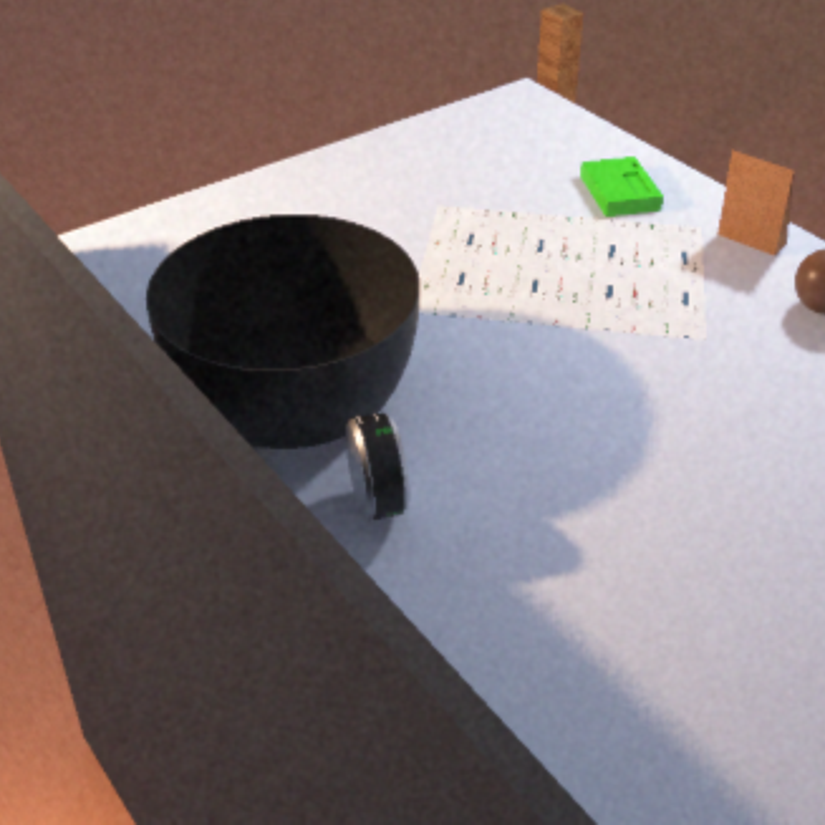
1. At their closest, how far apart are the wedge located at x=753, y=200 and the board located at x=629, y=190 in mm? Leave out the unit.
72
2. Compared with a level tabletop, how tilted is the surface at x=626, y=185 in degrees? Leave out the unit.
4
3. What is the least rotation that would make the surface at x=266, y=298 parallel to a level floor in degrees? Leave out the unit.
68
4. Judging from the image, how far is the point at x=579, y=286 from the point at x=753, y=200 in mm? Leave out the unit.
212
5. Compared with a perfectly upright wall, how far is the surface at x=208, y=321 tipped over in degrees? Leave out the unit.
22
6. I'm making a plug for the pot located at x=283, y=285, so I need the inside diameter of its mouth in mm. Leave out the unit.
240
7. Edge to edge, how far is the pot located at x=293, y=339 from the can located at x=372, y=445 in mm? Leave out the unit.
25
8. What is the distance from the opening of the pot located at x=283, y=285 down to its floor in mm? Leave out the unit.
107
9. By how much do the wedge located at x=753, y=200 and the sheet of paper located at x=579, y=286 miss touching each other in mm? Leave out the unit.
16
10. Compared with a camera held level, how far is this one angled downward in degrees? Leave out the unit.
41
